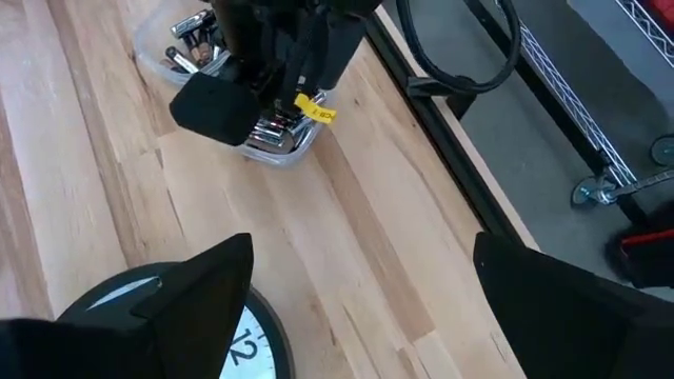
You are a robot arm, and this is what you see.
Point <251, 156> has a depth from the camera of 14 in.
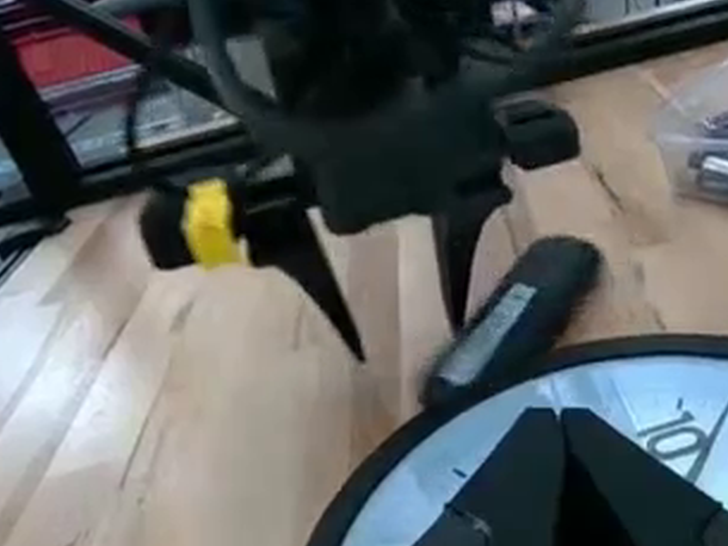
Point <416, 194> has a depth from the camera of 12 in.
